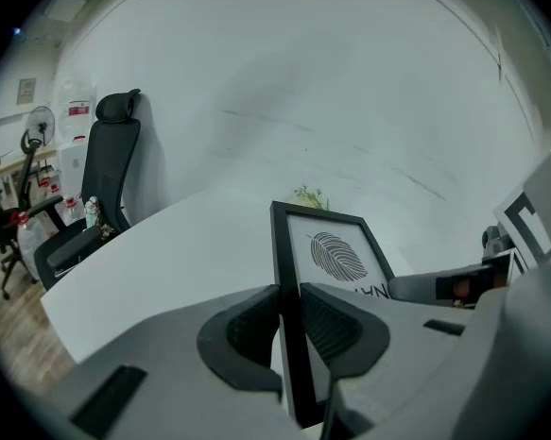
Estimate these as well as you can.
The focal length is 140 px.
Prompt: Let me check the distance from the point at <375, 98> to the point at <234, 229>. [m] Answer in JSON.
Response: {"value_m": 0.626}

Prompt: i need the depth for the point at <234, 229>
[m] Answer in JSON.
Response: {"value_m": 0.386}

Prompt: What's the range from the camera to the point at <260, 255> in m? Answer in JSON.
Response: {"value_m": 0.330}

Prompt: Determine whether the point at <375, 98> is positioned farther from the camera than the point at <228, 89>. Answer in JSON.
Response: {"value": false}

